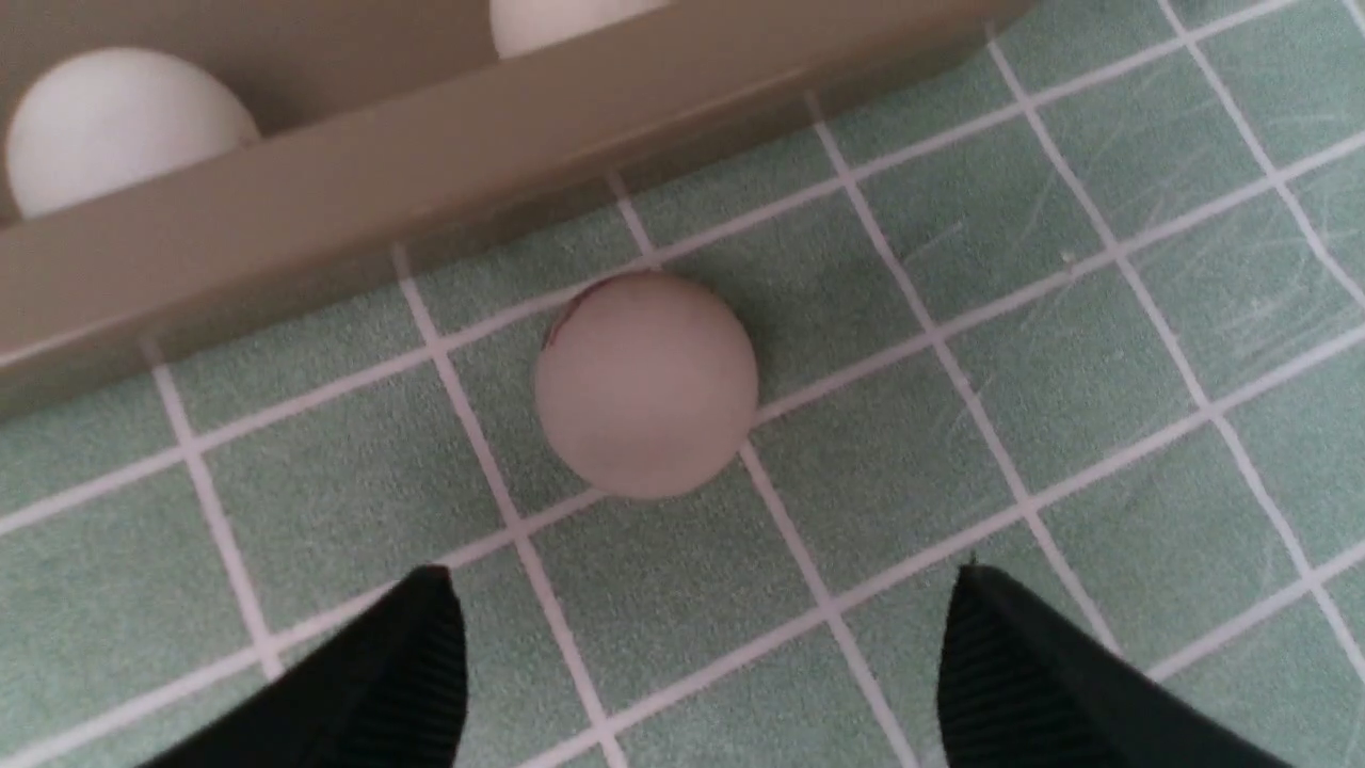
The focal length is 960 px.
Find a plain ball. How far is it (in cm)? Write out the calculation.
Location: (646, 366)
Endpoints: (646, 272), (646, 498)
Size in the image = 498 - 272 = 226 px
True size ≈ 4.0 cm
Distance = focal length · true size / size in the image = 960 · 4.0 / 226 = 17.0 cm
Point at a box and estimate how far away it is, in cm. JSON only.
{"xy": [433, 137], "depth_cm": 10.2}
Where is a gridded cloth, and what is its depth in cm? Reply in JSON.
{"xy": [1036, 262], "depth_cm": 21.2}
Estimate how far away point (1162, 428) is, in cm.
20.5
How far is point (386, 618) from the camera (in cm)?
10.0
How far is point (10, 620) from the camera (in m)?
0.166
